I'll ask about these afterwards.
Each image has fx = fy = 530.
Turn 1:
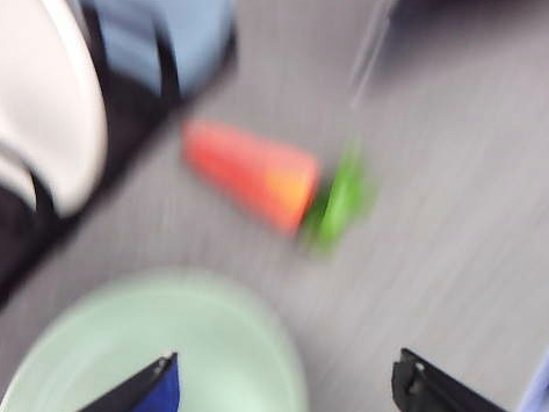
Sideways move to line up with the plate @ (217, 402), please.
4.8 cm to the left, more or less.

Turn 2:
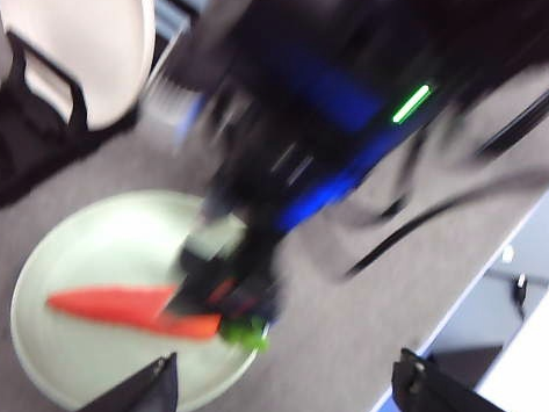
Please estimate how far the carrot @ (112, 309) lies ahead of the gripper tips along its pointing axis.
Close to 25.2 cm.

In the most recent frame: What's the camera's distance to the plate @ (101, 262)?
44.3 cm from the camera.

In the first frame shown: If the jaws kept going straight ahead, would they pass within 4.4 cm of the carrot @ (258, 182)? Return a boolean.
true

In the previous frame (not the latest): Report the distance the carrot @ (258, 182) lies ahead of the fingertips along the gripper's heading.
29.9 cm more.

